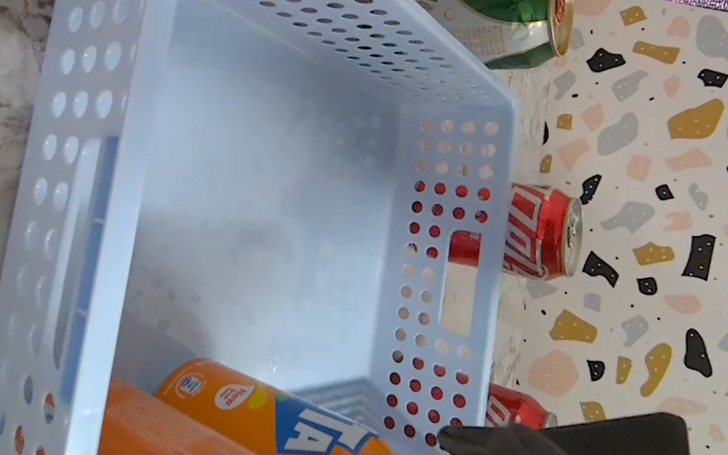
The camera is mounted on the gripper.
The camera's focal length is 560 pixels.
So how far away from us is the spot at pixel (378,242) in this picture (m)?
~0.446 m
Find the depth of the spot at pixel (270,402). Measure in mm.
~248 mm
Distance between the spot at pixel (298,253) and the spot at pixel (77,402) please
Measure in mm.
~222 mm
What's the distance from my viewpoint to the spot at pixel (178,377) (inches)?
~10.4 in
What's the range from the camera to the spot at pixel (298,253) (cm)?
~35.7 cm
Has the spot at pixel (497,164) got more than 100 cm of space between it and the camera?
no
